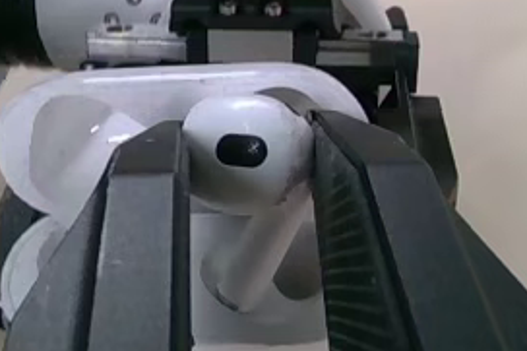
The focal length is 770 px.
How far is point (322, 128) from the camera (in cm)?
9.6
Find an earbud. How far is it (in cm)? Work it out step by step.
Pixel: (250, 146)
Edges: (247, 95), (247, 214)
Size in the image = 214 − 95 = 119 px
Actual size ≈ 1.6 cm
Distance = focal length × actual size ÷ size in the image = 770 × 1.6 ÷ 119 = 10.4 cm
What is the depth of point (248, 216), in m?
0.106
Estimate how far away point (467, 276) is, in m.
0.067
